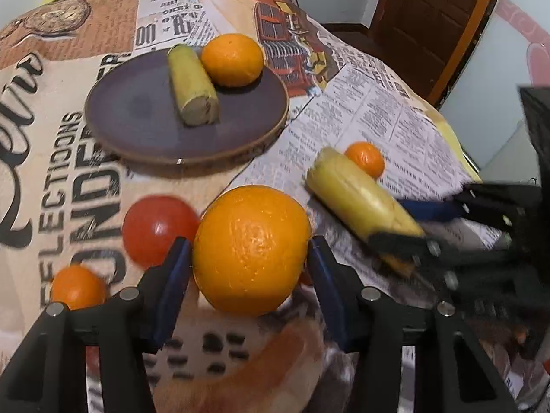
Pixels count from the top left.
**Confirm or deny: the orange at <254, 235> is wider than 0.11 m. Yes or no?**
no

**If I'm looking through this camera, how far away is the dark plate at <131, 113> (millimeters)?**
222 mm

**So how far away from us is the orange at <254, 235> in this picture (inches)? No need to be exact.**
4 in

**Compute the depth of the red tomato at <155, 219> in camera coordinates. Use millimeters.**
129 mm

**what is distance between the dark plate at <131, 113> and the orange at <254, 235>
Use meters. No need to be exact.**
0.18 m

